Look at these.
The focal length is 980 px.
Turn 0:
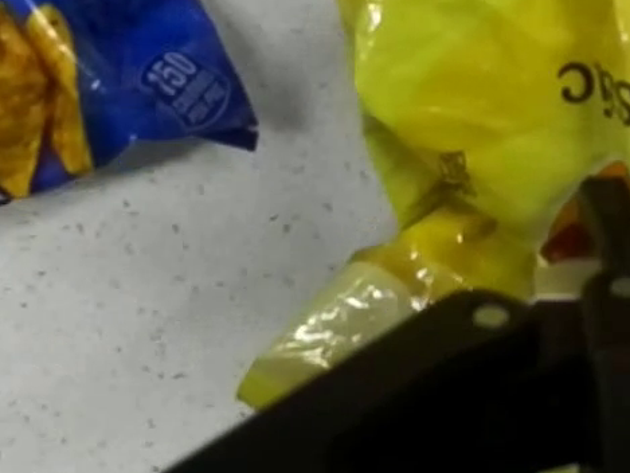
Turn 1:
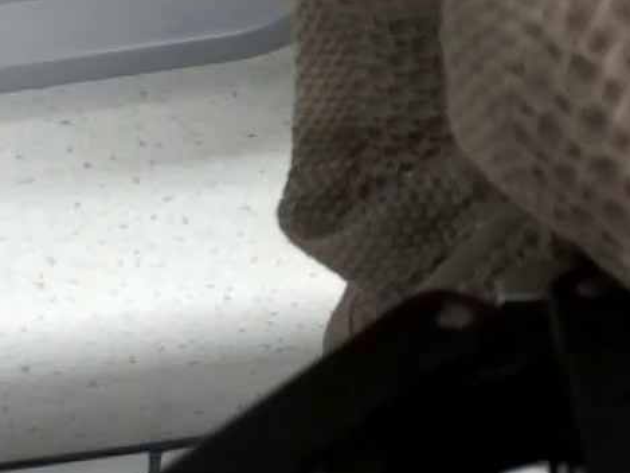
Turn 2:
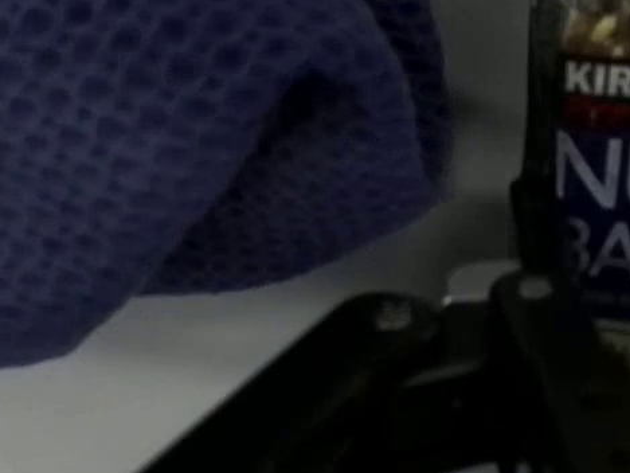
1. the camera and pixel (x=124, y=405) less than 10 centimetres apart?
no
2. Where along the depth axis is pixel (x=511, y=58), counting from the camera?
19.6 centimetres
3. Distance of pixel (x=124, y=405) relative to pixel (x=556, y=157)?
15.0 centimetres
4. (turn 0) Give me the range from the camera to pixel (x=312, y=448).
9.9 centimetres
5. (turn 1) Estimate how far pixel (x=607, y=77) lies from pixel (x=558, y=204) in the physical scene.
1.8 centimetres
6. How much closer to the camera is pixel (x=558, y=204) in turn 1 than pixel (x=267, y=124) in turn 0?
15.3 centimetres
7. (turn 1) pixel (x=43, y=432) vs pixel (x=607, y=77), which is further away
pixel (x=43, y=432)
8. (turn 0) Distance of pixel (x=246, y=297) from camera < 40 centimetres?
yes
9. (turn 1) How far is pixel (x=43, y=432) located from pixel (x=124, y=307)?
8.5 centimetres
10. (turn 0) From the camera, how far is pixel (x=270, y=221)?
28.9 centimetres
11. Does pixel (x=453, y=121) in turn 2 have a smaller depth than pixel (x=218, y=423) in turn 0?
yes
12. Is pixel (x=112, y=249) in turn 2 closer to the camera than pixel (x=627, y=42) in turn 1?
no
